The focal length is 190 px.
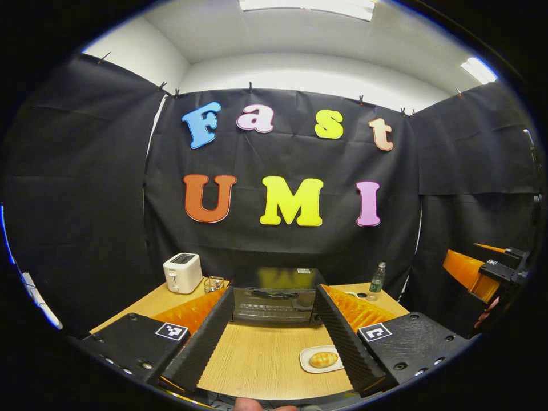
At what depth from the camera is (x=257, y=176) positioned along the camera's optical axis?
94.6 centimetres

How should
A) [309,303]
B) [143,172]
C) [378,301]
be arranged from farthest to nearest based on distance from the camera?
[143,172]
[378,301]
[309,303]

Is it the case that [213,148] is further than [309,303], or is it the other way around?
[213,148]

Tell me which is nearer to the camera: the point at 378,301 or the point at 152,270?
the point at 378,301

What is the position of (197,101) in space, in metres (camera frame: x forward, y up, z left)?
(0.941, 0.782, 0.513)

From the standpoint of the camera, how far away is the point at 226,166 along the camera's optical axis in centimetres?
94.7

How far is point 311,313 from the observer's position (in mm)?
449

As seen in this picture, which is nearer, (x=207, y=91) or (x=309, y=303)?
(x=309, y=303)

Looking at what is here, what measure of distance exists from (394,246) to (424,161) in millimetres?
645

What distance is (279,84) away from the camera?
951 millimetres

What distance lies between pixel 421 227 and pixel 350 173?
1.974 feet

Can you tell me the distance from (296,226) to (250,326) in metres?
0.60

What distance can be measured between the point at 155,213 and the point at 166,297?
1.752ft

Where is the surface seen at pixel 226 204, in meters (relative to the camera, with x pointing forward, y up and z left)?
(0.939, 0.006, 0.252)

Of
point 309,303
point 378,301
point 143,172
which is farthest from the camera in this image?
point 143,172

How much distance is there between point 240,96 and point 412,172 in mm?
1206

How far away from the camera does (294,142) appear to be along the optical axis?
94.7cm

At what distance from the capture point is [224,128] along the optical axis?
94.9 cm

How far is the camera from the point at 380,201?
919 mm

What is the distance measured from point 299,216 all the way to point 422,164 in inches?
34.72

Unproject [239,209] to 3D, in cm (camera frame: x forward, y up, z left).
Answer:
(94.2, -2.5, 18.1)

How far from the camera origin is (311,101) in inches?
37.27

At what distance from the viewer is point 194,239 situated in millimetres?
923
